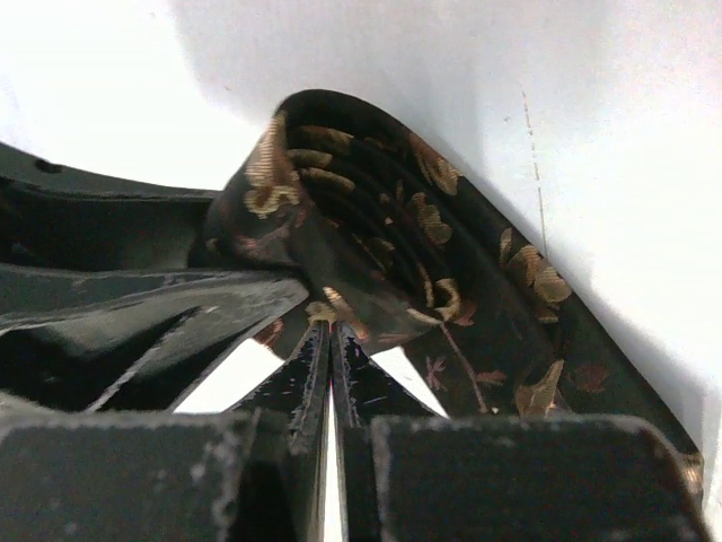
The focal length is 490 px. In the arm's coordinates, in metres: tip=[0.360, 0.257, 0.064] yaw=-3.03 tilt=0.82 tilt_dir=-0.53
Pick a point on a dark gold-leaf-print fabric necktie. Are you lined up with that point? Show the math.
Dark gold-leaf-print fabric necktie: pixel (345, 206)
Going straight down, the gripper lands at: (403, 283)
Error right in the image: about -0.021 m
Error up in the image: about 0.027 m
Image right, in the arm's axes = (cos(yaw), sin(yaw)) = (cos(-3.03), sin(-3.03)) = (-0.994, -0.111)
Image up, in the arm's axes = (-sin(yaw), cos(yaw)) = (0.111, -0.994)
Move = error right * image right + error up * image up = -0.021 * (-0.994, -0.111) + 0.027 * (0.111, -0.994) = (0.024, -0.025) m
Goal = tip + move = (0.360, 0.257) + (0.024, -0.025) = (0.384, 0.232) m
Distance to move = sqrt(0.024^2 + (-0.025)^2) = 0.035 m
Lined up (within 0.02 m)? 0.035 >= 0.02, so no
